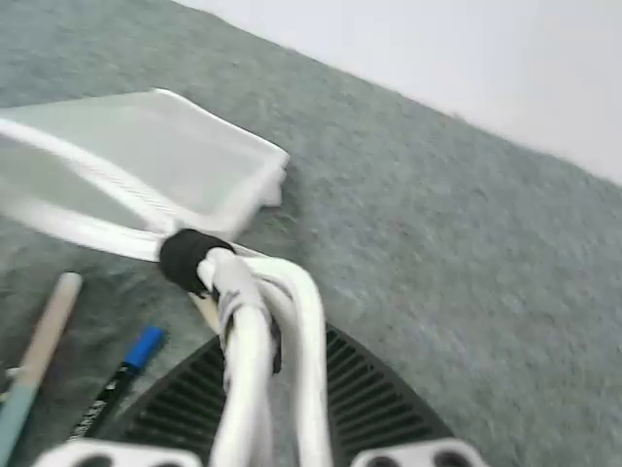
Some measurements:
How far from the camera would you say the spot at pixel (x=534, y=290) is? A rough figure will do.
35 cm

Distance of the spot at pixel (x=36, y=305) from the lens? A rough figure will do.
27 cm

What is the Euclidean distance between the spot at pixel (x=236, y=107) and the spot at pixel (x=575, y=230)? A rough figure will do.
33 cm

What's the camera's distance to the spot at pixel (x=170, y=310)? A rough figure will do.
28 cm

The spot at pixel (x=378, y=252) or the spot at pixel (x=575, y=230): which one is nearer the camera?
the spot at pixel (x=378, y=252)

